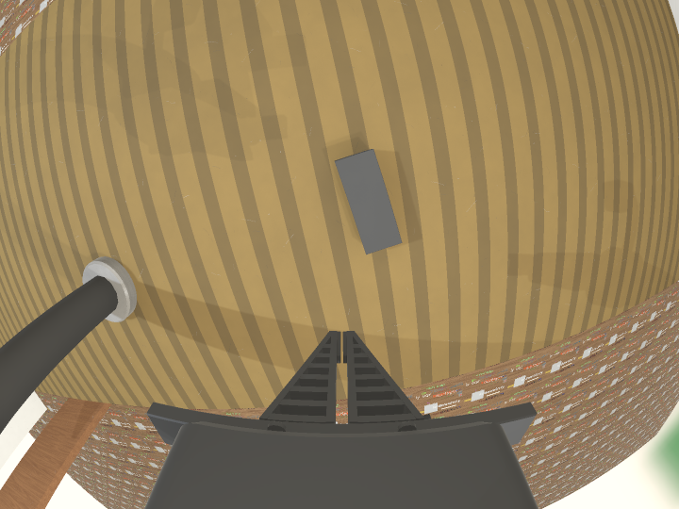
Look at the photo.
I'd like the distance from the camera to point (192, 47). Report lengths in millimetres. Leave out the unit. 233
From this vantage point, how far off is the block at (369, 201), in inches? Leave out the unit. 10.4
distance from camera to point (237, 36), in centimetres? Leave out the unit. 23.3
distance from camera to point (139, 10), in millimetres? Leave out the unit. 208
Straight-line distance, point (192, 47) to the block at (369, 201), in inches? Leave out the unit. 9.8
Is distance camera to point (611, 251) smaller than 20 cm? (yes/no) No
